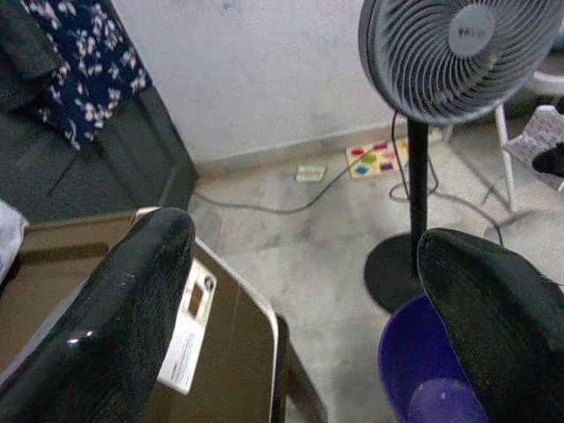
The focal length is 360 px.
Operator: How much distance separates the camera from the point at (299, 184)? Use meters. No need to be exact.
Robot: approx. 1.34 meters
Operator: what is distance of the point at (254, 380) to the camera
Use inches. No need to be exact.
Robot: approx. 13 inches
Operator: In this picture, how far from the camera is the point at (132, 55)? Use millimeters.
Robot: approx. 997 millimeters
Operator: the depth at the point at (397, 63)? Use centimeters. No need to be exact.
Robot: approx. 50 centimeters
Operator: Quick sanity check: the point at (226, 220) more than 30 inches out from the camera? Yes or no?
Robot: yes
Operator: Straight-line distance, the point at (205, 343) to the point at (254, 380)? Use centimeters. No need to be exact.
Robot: approx. 8 centimeters
